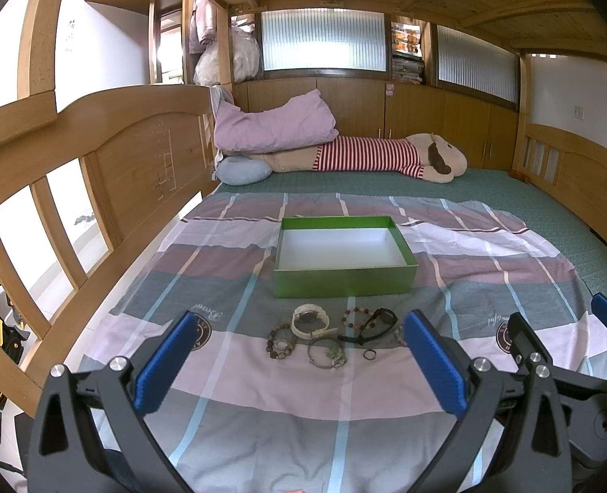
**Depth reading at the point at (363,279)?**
45.4 cm.

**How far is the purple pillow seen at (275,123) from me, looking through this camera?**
98.6 cm.

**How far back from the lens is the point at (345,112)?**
121.4 cm.

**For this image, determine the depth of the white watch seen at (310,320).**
43.7 cm.

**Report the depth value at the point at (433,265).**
53.5 cm.

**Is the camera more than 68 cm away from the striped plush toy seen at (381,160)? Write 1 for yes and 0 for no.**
1

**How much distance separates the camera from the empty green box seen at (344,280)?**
45.5 cm.

